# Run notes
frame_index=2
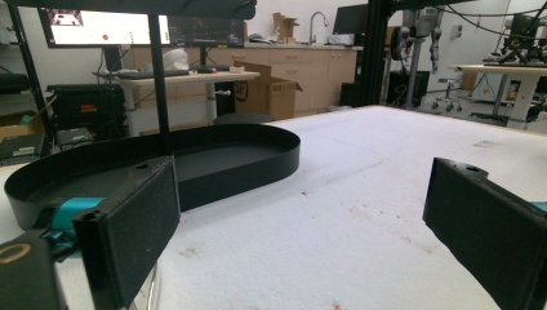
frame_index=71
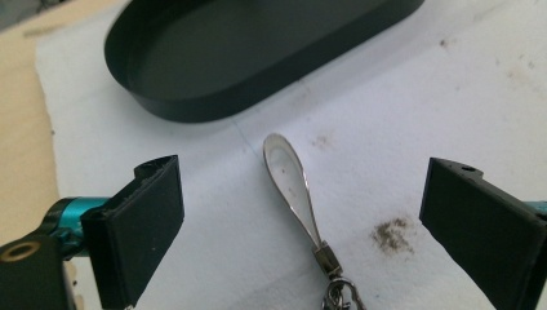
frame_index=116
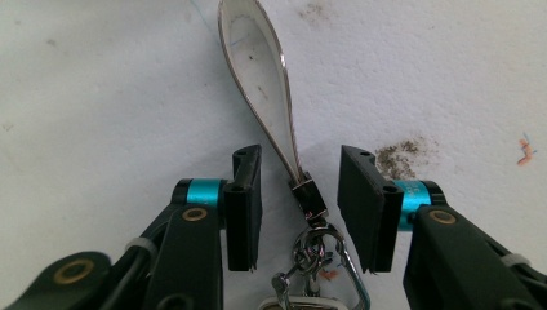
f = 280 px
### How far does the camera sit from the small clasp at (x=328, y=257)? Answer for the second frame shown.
0.16 metres

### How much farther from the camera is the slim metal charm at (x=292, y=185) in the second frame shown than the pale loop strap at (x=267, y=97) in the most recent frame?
0.06 metres

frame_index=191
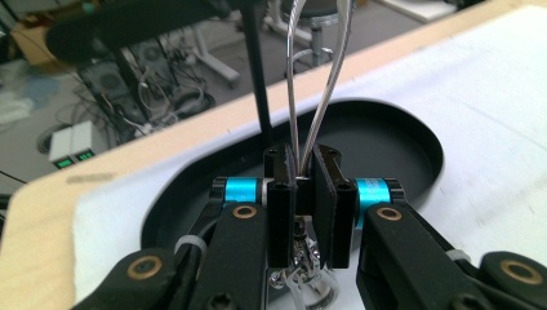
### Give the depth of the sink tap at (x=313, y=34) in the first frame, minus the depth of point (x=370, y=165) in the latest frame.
3.05 metres

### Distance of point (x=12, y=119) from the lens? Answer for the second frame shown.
0.26 metres

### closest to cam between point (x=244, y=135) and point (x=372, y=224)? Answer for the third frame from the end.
point (x=372, y=224)

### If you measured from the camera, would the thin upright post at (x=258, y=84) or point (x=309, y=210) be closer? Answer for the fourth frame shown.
point (x=309, y=210)

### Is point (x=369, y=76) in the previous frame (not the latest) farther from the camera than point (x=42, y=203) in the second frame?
no

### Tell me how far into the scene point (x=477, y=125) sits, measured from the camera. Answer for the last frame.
0.32 metres

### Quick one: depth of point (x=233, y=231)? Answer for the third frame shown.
0.07 metres

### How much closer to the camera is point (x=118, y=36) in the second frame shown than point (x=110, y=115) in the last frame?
1.15 metres

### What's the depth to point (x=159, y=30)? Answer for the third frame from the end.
0.26 metres

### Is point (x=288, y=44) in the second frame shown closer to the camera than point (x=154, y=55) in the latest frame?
yes

